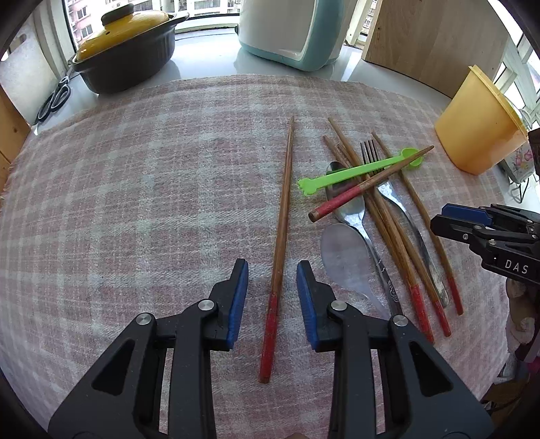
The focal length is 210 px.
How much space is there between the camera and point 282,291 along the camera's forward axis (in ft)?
0.419

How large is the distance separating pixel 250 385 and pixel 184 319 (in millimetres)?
80

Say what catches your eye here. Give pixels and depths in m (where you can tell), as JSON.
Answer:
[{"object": "checked cloth", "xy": [152, 188], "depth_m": 0.143}, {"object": "wooden board", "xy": [429, 44]}, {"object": "yellow lid", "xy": [127, 31]}]

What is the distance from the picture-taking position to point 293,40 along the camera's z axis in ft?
0.625

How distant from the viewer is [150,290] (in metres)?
0.115

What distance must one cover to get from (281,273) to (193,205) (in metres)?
0.077

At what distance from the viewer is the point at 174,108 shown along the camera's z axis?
0.179 m

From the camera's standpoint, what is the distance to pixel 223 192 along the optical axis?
0.489 ft

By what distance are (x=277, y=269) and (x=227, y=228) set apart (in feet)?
0.143

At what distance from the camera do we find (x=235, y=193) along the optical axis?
150 mm

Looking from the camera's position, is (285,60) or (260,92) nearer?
(260,92)

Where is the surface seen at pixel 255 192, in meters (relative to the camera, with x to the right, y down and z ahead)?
(-0.011, -0.015, 0.152)

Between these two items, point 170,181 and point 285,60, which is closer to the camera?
point 170,181

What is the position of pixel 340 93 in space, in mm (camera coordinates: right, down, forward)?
(88, -153, 222)

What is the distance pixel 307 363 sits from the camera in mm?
109

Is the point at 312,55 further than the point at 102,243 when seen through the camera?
Yes

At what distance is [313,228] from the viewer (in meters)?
0.147

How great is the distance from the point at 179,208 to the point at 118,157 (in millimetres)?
90
